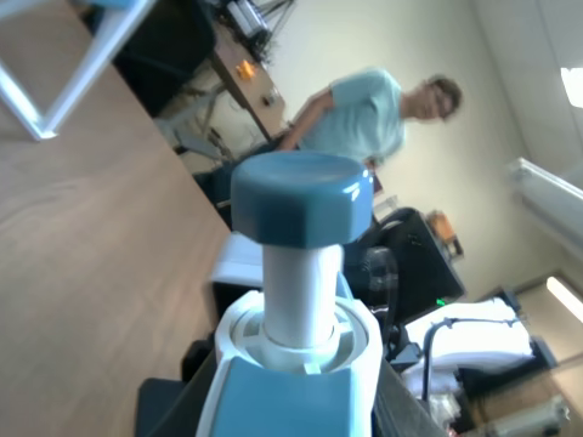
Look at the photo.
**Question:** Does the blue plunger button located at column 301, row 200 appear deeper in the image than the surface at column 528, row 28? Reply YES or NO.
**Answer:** NO

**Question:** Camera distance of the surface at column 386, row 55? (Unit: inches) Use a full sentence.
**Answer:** Relative to the camera, the surface at column 386, row 55 sits at a depth of 142.6 in.

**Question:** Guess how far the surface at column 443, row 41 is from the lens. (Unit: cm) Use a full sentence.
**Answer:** The depth of the surface at column 443, row 41 is 360.9 cm.

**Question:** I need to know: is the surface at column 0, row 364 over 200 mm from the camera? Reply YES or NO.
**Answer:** YES

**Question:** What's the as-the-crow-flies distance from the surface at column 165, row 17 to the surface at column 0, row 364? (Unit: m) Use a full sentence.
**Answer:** The estimated distance from the surface at column 0, row 364 to the surface at column 165, row 17 is 1.322 m.

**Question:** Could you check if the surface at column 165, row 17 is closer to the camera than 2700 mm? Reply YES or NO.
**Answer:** YES

